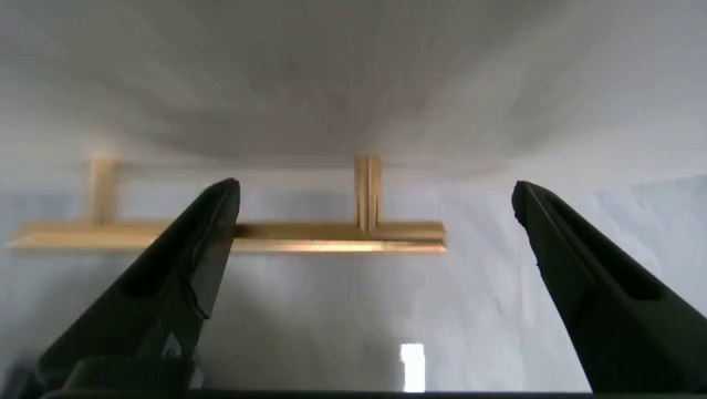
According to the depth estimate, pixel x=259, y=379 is 53.1 cm from the camera.
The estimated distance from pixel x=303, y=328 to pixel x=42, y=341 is 38.3 cm.
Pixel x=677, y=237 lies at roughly 52.0 cm from the camera.
